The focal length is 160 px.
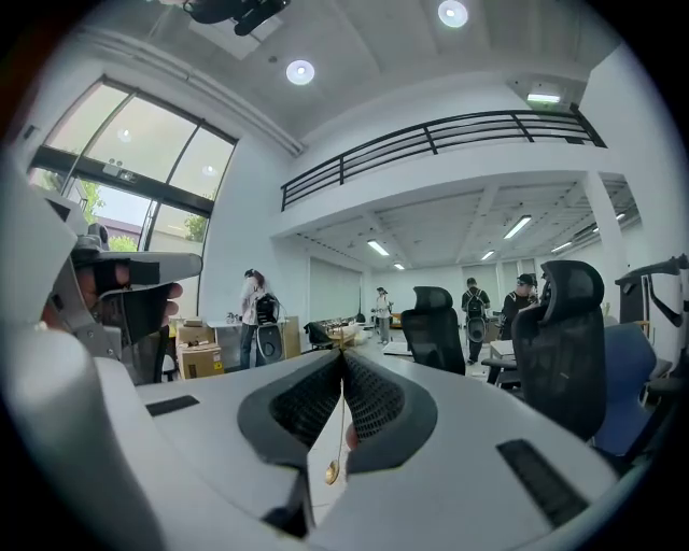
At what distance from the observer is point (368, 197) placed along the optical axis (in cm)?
200.3

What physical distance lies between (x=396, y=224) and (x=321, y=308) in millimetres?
2835

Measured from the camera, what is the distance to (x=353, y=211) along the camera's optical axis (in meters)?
2.259

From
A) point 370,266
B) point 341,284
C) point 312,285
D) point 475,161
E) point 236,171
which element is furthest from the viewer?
point 370,266

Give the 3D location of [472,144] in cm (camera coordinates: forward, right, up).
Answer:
(152.4, 171.4, 173.2)

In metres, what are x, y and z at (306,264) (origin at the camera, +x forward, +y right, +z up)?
(3.850, -0.959, 0.186)

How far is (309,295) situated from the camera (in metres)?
3.889

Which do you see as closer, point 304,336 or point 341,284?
point 304,336

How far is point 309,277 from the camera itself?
3.917 m

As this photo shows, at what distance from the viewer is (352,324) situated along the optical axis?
5332 millimetres

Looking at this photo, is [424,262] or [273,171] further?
[424,262]

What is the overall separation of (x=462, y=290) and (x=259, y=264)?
21.032 feet

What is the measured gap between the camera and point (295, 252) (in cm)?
357.4

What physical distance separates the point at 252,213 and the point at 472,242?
202.91 inches

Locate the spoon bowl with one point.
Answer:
[332, 470]

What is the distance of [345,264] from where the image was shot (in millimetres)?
5351

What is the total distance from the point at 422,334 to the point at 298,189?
3329 mm

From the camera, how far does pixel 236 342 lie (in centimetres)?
208.0
